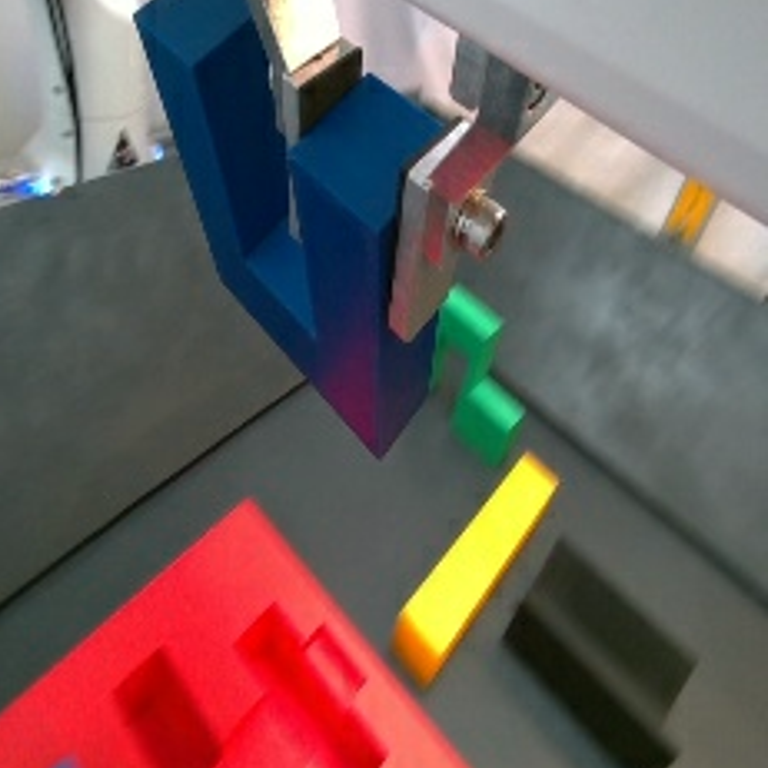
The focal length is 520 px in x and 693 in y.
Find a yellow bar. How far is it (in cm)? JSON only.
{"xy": [447, 603], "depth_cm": 40.1}
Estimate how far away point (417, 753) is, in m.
0.32
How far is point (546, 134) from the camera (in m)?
0.73
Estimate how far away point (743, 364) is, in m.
0.54
